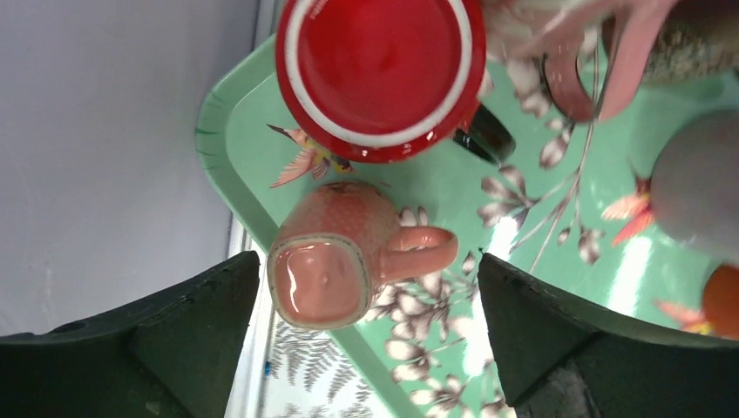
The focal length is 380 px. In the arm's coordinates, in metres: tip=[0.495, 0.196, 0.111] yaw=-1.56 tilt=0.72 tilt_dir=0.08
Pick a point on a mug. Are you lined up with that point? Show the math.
Mug: at (345, 250)
Where the gripper would land, going straight down: (366, 257)
Error right in the image ~ -0.009 m
Error up in the image ~ 0.003 m
Image right, in the arm's axes = (cos(yaw), sin(yaw)) = (cos(-1.56), sin(-1.56)) = (0.011, -1.000)
Image up, in the arm's axes = (-sin(yaw), cos(yaw)) = (1.000, 0.011)
Move = error right * image right + error up * image up = -0.009 * (0.011, -1.000) + 0.003 * (1.000, 0.011) = (0.003, 0.009) m
New position = tip + move = (0.495, 0.196) + (0.003, 0.009) = (0.498, 0.205) m
Distance to move = sqrt(0.003**2 + 0.009**2) = 0.009 m
Lined up (within 0.02 m)? 0.009 < 0.02, so yes
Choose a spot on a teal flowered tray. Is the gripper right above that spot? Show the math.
Teal flowered tray: at (550, 211)
Where the gripper would land, going straight down: (366, 257)
Error right in the image ~ 0.107 m
Error up in the image ~ 0.008 m
Image right, in the arm's axes = (cos(yaw), sin(yaw)) = (cos(-1.56), sin(-1.56)) = (0.011, -1.000)
Image up, in the arm's axes = (-sin(yaw), cos(yaw)) = (1.000, 0.011)
Move = error right * image right + error up * image up = 0.107 * (0.011, -1.000) + 0.008 * (1.000, 0.011) = (0.009, -0.107) m
New position = tip + move = (0.495, 0.196) + (0.009, -0.107) = (0.504, 0.089) m
Distance to move = sqrt(0.009**2 + (-0.107)**2) = 0.107 m
Lined up (within 0.02 m)? 0.107 >= 0.02, so no
